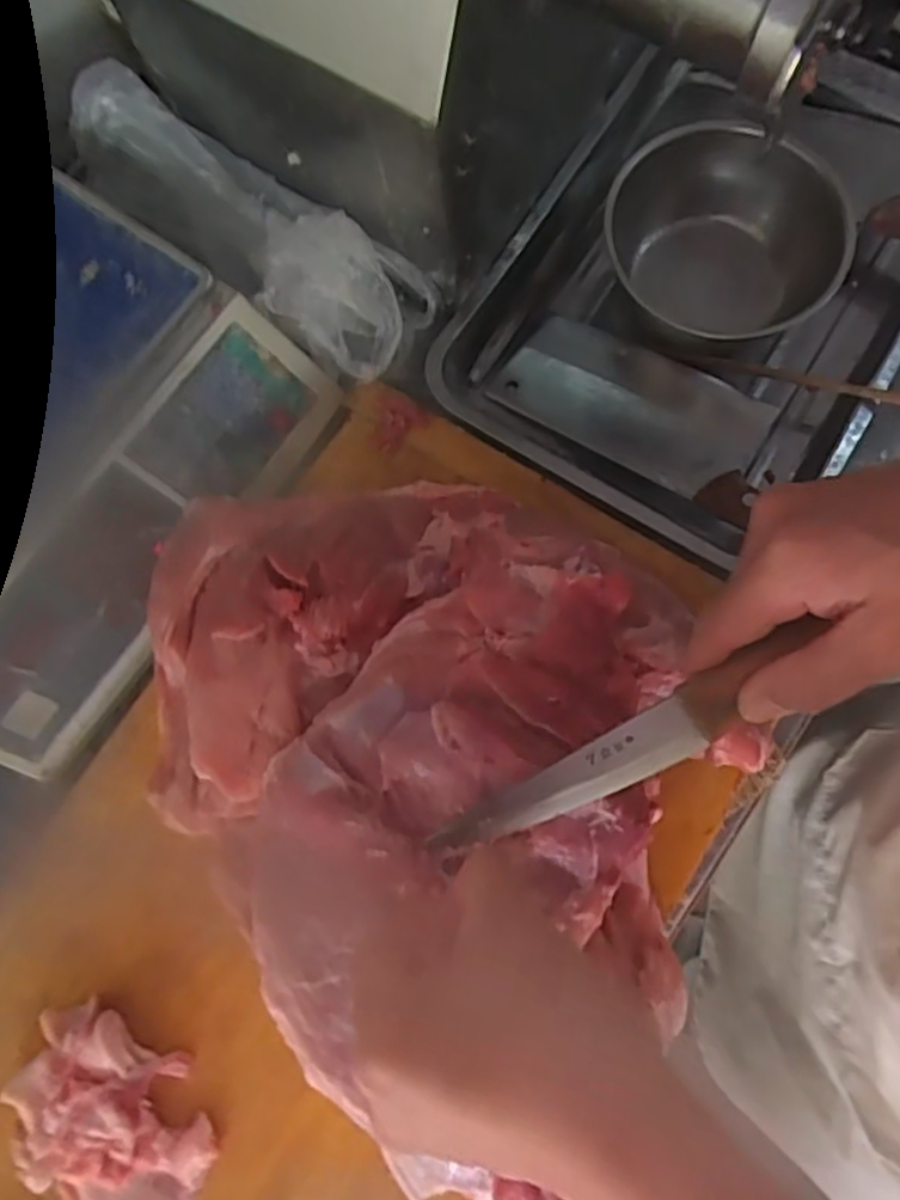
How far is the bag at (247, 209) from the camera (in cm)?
51.1
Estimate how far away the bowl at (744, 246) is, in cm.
55.1
